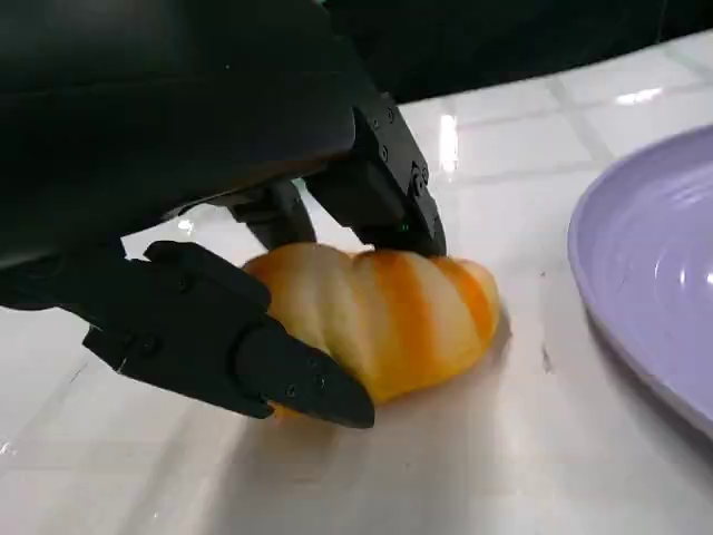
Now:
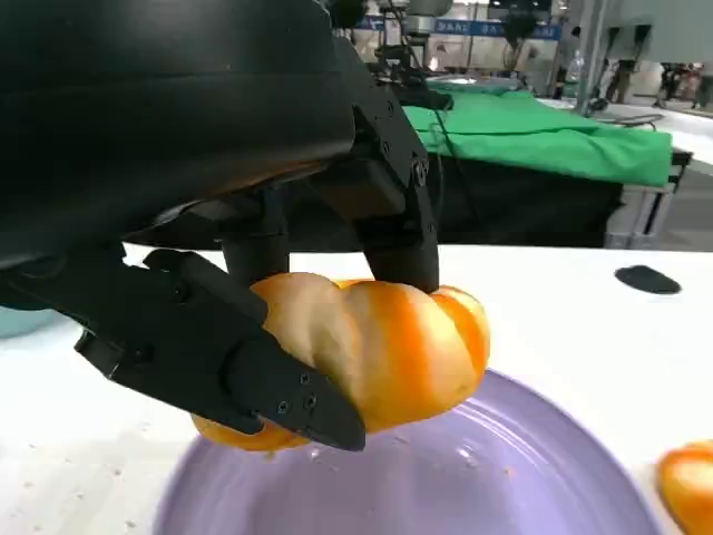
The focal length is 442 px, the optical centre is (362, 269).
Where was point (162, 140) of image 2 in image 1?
on the gripper
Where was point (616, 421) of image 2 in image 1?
out of view
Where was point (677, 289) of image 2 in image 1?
out of view
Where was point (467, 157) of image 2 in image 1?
out of view
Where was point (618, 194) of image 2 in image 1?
out of view
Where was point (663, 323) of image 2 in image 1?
out of view
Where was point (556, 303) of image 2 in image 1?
out of view
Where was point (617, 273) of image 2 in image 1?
out of view
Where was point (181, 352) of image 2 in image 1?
on the gripper
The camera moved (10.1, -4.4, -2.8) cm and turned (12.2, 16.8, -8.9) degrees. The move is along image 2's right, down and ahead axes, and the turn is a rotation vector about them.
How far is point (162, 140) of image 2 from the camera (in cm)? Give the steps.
In image 1: it moves with the camera, so can't triangulate
Depth ≈ 6.0 cm
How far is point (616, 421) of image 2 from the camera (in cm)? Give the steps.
In image 1: out of view, so can't triangulate
Depth ≈ 24.8 cm
